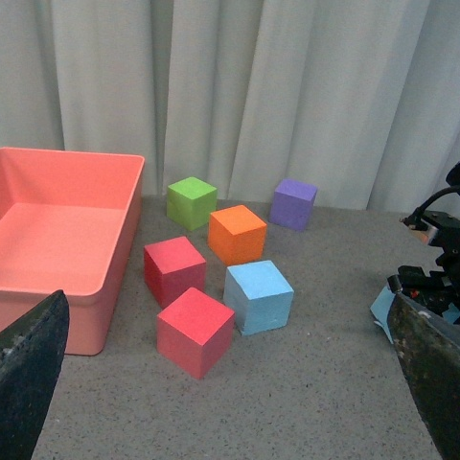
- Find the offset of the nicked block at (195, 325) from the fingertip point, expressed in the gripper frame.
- 0.4 cm left, 20.3 cm down, 20.8 cm forward.
